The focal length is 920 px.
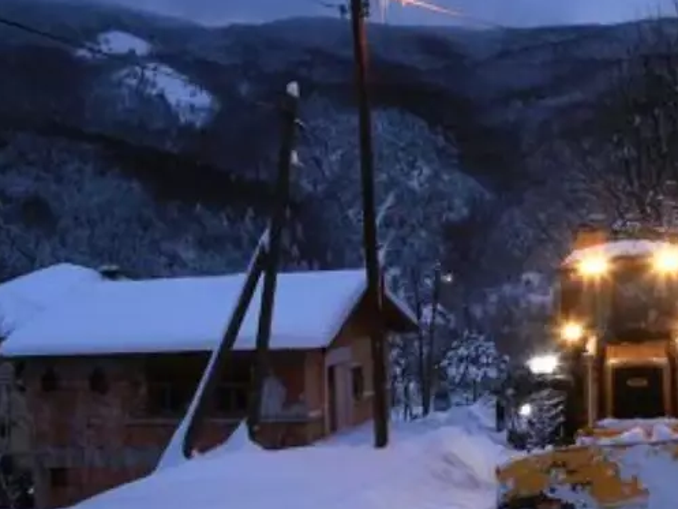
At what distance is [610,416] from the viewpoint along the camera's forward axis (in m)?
11.7

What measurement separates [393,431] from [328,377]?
259cm

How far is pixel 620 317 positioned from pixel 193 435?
791cm

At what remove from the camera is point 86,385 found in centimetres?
2719

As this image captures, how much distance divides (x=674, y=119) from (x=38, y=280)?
32.4 m

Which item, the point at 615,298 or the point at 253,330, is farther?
the point at 253,330

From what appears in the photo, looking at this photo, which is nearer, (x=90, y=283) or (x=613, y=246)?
(x=613, y=246)

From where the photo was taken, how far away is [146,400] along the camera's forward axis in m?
26.7

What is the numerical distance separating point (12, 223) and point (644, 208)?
6581 centimetres

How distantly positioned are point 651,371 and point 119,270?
37331mm

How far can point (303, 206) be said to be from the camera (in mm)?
60655

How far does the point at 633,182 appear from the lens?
30672 mm

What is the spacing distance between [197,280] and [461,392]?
24.8m

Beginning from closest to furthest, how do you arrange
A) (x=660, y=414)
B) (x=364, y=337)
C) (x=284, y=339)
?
(x=660, y=414)
(x=284, y=339)
(x=364, y=337)

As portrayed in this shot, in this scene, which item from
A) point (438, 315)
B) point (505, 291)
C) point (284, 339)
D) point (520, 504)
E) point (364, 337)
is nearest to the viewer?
point (520, 504)

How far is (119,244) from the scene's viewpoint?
3037 inches

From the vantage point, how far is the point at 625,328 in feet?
38.8

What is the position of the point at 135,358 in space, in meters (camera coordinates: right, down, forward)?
(-5.77, 2.97, 26.76)

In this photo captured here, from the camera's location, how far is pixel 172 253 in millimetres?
74037

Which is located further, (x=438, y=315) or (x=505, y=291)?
(x=505, y=291)

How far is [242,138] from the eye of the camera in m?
79.0

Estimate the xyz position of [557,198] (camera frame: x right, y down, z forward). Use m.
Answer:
(10.07, -2.57, 41.68)

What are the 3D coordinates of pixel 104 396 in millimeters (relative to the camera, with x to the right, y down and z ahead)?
(-6705, 4084, 26967)
